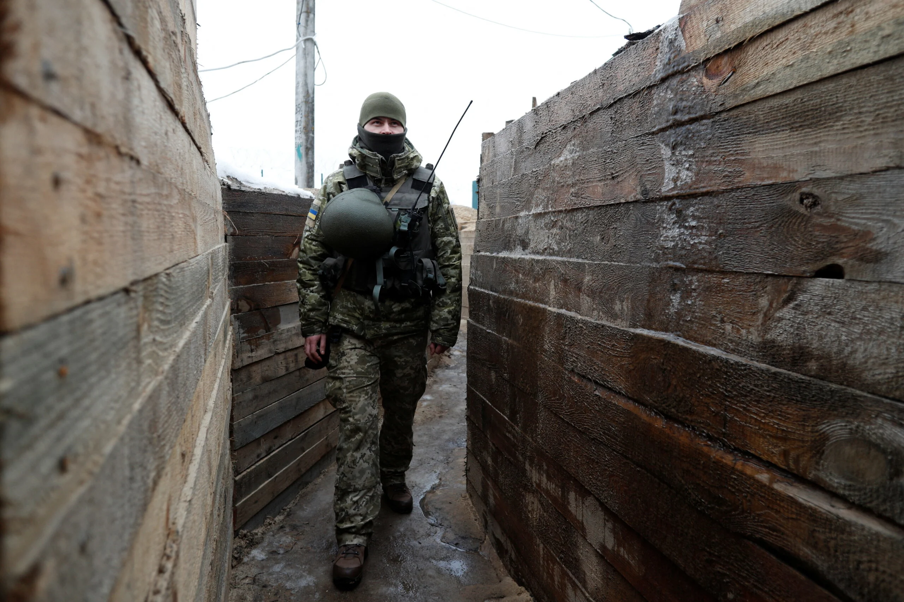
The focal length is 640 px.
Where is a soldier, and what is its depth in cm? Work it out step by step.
Location: (378, 312)
Endpoints: (352, 587), (389, 96)
Span in the image = sqrt((389 - 352)^2 + (587 - 96)^2) = 492 px
Actual span: about 183.6 cm
Depth = focal length * actual span / span in the image = 640 * 183.6 / 492 = 238.8 cm
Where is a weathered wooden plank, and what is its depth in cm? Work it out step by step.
Location: (283, 456)
Endpoints: (233, 494), (338, 415)
Span in the image = sqrt((338 - 233)^2 + (494 - 415)^2) = 131 px
Actual span: about 52.8 cm
Depth = focal length * actual span / span in the image = 640 * 52.8 / 131 = 258.0 cm
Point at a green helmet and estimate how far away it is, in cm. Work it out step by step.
Location: (357, 224)
Endpoints: (326, 205), (391, 245)
Span in the image = sqrt((391 - 326)^2 + (245 - 205)^2) = 76 px
Actual span: about 26.3 cm
Depth = focal length * actual span / span in the image = 640 * 26.3 / 76 = 221.5 cm
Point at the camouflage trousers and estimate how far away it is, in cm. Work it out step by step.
Location: (362, 425)
Endpoints: (354, 542), (386, 336)
Span in the image = sqrt((386 - 354)^2 + (542 - 336)^2) = 208 px
Actual span: about 76.3 cm
Depth = focal length * actual span / span in the image = 640 * 76.3 / 208 = 234.8 cm
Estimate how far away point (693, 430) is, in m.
1.325
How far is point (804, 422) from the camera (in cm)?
111.8
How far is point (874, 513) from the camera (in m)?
1.028
